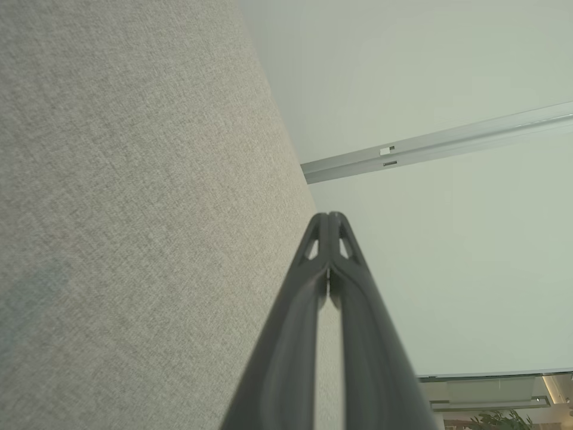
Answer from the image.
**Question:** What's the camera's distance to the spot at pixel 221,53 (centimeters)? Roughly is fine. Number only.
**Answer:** 27

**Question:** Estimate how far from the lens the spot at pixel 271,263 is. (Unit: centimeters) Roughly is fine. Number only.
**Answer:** 29

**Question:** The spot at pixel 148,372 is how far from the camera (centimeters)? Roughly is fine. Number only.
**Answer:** 16

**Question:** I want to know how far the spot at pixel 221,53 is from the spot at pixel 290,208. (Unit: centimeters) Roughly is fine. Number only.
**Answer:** 18

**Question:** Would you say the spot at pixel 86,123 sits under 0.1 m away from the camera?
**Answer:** no

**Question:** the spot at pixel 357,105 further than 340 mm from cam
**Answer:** yes

